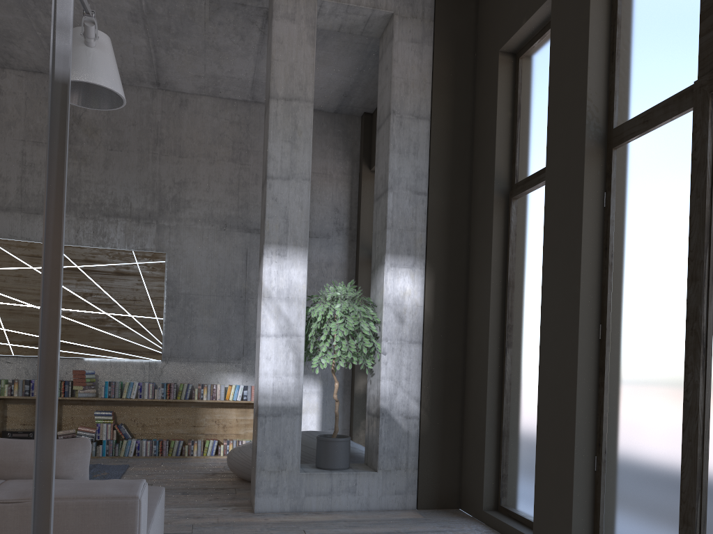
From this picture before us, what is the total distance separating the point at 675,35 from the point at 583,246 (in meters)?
1.33

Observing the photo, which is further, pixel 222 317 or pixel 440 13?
pixel 222 317

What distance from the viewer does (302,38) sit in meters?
5.99

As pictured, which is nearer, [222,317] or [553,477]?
[553,477]

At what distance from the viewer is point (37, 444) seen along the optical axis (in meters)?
1.94

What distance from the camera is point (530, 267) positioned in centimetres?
530

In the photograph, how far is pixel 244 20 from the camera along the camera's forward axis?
23.7 feet

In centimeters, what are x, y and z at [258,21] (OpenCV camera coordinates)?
(-108, -267, 724)

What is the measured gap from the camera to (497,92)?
583 cm

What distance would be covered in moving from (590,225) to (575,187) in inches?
12.1

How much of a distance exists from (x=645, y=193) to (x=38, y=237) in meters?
7.50

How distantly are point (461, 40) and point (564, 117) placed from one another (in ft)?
6.93

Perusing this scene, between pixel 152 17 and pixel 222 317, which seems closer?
pixel 152 17

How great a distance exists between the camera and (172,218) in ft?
28.9

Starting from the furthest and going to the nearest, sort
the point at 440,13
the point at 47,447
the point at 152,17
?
the point at 152,17
the point at 440,13
the point at 47,447

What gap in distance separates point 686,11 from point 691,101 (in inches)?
22.8

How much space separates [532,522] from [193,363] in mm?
5442

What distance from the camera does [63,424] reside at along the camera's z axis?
805 centimetres

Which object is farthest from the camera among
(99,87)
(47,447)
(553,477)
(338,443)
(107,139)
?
(107,139)

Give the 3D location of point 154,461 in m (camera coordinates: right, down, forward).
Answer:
(-2.65, 2.53, 7.70)

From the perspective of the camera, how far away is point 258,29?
7.40 metres

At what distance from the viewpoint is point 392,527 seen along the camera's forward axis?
4947 mm

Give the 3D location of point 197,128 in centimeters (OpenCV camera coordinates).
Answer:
(-226, -194, 908)
